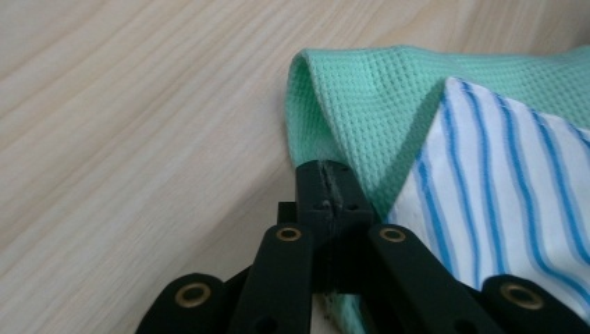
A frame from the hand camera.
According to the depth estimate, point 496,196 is 0.09 meters from the camera.
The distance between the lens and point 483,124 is 0.09 meters.
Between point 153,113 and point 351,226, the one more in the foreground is point 351,226.
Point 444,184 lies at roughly 0.09 meters from the camera.
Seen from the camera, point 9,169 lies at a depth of 0.11 meters.
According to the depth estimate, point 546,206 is 0.09 meters from the camera.
